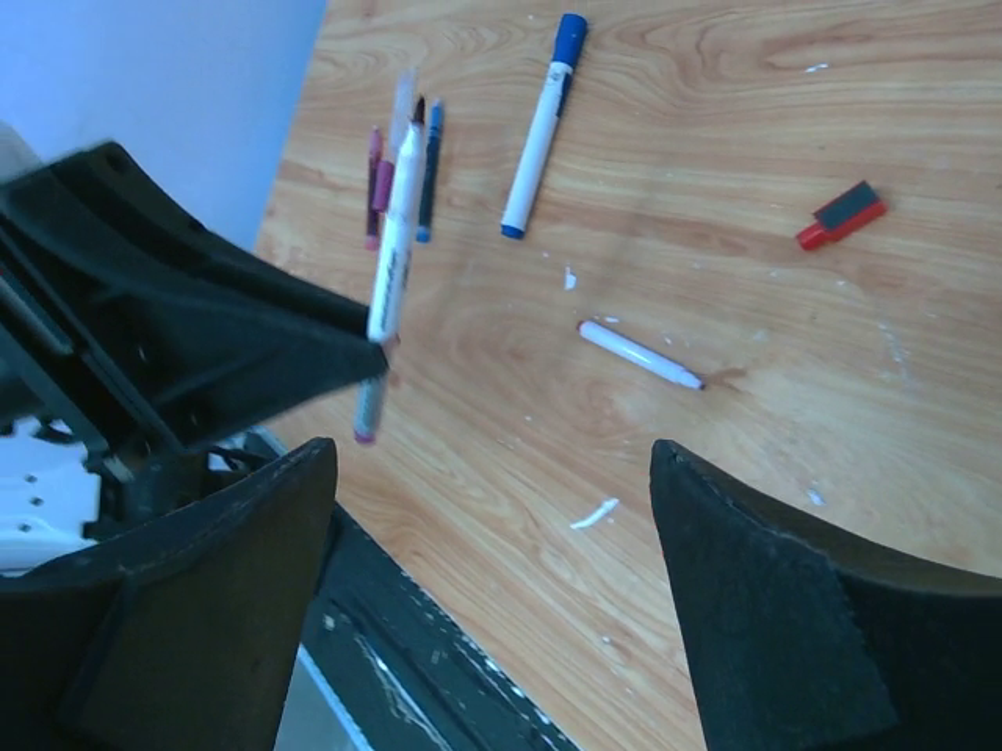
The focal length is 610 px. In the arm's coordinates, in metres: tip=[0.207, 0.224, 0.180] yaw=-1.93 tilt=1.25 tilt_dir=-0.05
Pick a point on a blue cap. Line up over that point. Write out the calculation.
Blue cap: pixel (572, 30)
Spot straight below the gripper: (743, 488)
Gap right in the picture ≈ -0.070 m
Gap up in the picture ≈ 0.284 m
Picture right, in the arm's axes = (cos(yaw), sin(yaw)) = (cos(-1.93), sin(-1.93)) = (-0.352, -0.936)
Picture up, in the arm's axes = (-sin(yaw), cos(yaw)) = (0.936, -0.352)
Move = gap right × picture right + gap up × picture up = -0.070 × (-0.352, -0.936) + 0.284 × (0.936, -0.352) = (0.290, -0.034) m
Goal = tip + move = (0.207, 0.224) + (0.290, -0.034) = (0.497, 0.190) m
Length of the move = √(0.290² + (-0.034)²) = 0.292 m
Already lined up (within 0.02 m)? 0.292 ≥ 0.02, so no
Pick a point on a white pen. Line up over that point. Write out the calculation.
White pen: pixel (614, 343)
Spot straight below the gripper: (743, 488)
Gap right in the picture ≈ -0.058 m
Gap up in the picture ≈ 0.079 m
Picture right, in the arm's axes = (cos(yaw), sin(yaw)) = (cos(-1.93), sin(-1.93)) = (-0.352, -0.936)
Picture up, in the arm's axes = (-sin(yaw), cos(yaw)) = (0.936, -0.352)
Move = gap right × picture right + gap up × picture up = -0.058 × (-0.352, -0.936) + 0.079 × (0.936, -0.352) = (0.094, 0.026) m
Goal = tip + move = (0.207, 0.224) + (0.094, 0.026) = (0.301, 0.250) m
Length of the move = √(0.094² + 0.026²) = 0.098 m
Already lined up (within 0.02 m)? 0.098 ≥ 0.02, so no
